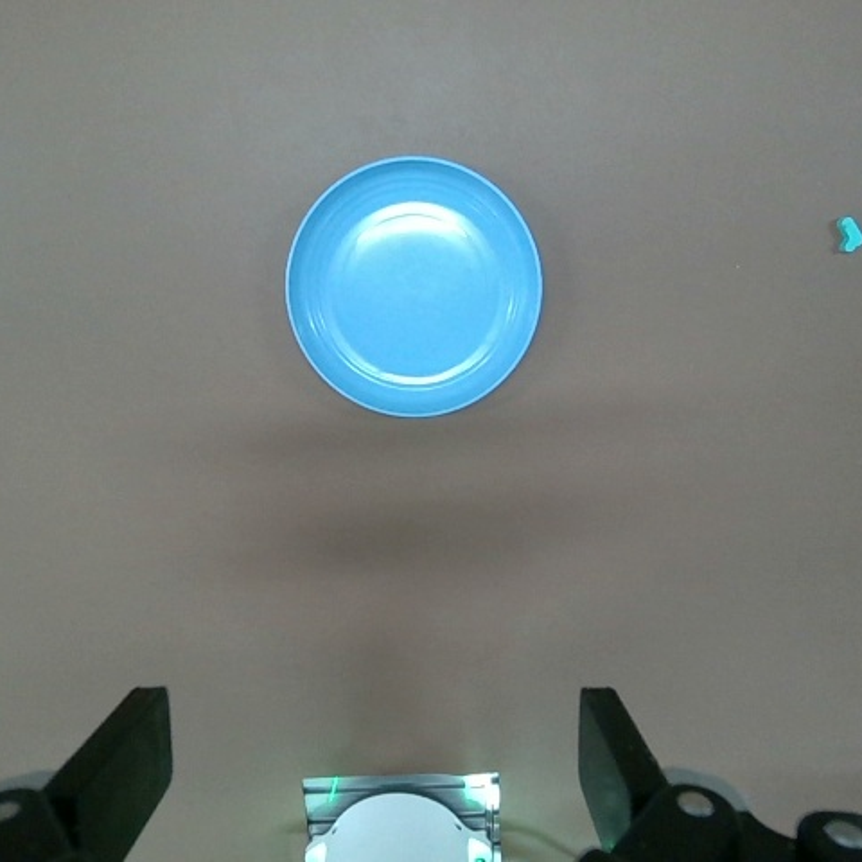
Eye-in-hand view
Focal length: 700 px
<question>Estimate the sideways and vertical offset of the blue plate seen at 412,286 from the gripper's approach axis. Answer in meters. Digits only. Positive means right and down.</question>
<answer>(0.003, -0.148)</answer>
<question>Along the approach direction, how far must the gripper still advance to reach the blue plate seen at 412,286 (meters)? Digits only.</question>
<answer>0.401</answer>
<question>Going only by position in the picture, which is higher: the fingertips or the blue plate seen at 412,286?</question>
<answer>the blue plate seen at 412,286</answer>
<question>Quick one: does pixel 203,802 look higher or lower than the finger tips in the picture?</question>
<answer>lower</answer>
